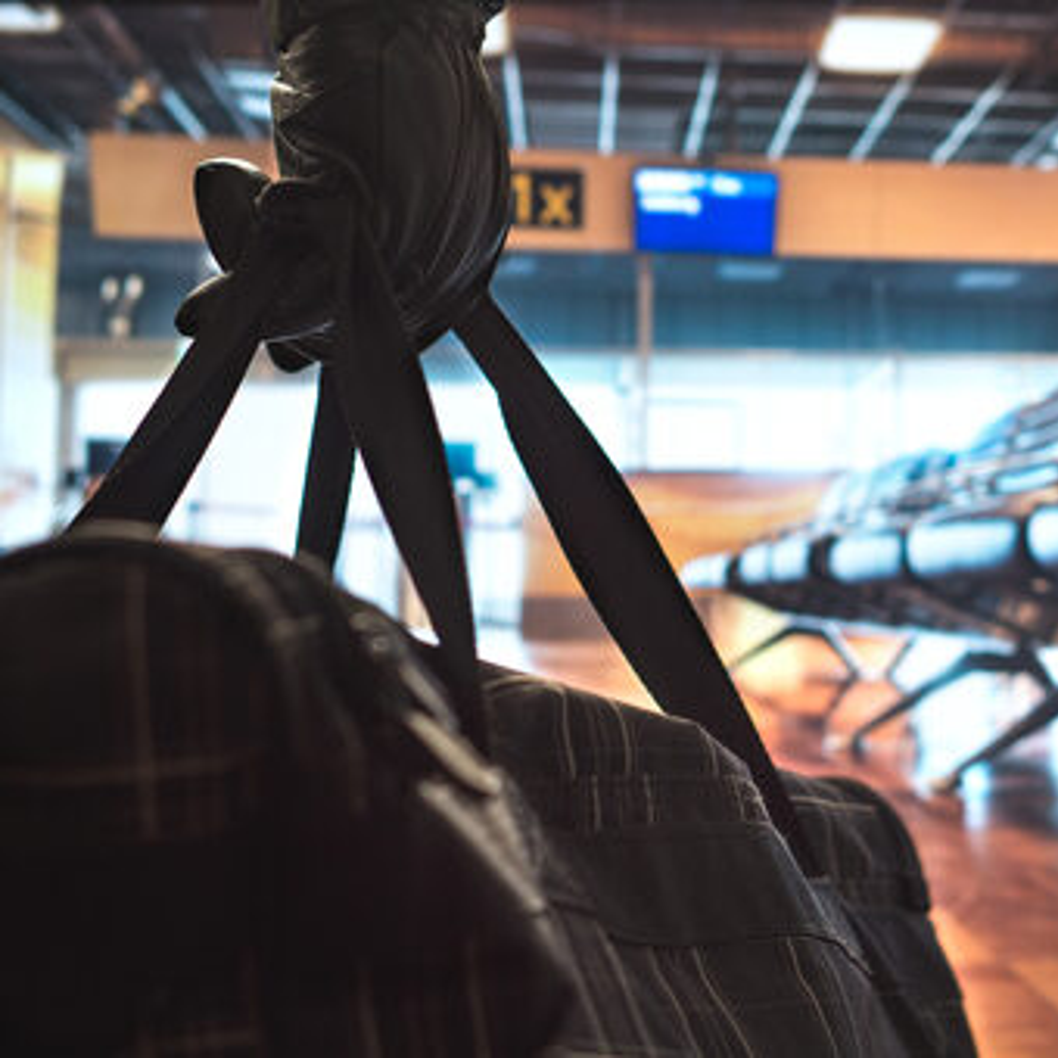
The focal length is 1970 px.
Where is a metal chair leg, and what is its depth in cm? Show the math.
Position in the image: (947, 679)
Edges: (851, 735), (1031, 651)
Apparent size = sqrt((1031 - 851)**2 + (735 - 651)**2) = 199 px
Actual size ~ 46.2 cm
Depth = focal length * actual size / apparent size = 1970 * 46.2 / 199 = 457.4 cm
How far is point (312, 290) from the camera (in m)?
1.88
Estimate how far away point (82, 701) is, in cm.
165.2
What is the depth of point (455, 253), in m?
1.90
